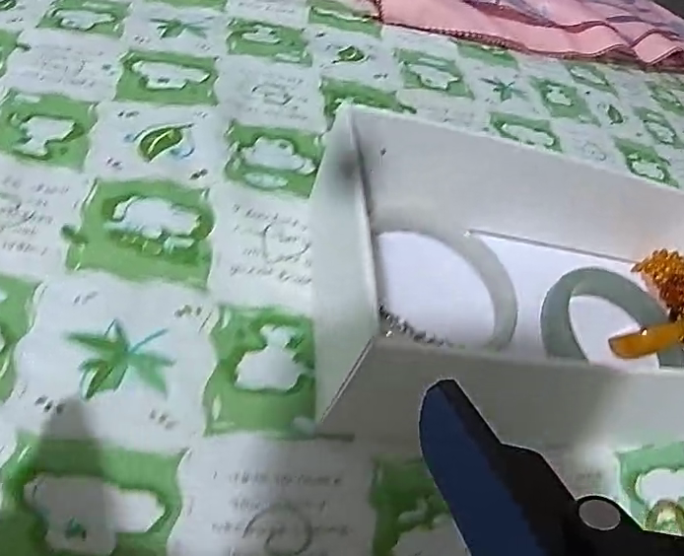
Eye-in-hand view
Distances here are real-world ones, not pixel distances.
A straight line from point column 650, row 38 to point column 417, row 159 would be 38.4 cm long.
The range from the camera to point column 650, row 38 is 45.4 cm.
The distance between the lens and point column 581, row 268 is 23.1 cm.
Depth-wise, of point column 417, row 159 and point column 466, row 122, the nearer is point column 417, row 159.
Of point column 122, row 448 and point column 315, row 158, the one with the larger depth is point column 315, row 158.
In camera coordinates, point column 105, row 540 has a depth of 12.6 cm.
